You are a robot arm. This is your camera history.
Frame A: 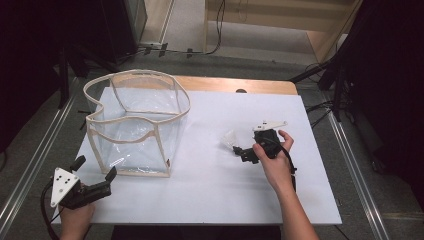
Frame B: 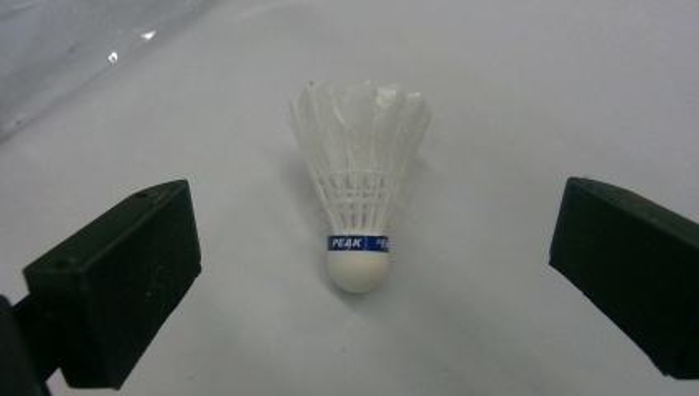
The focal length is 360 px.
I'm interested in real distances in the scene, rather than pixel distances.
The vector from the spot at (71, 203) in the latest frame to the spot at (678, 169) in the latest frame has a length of 31.0 centimeters.
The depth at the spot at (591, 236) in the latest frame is 7.8 centimeters.
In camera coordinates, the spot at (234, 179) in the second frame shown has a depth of 18.9 centimeters.
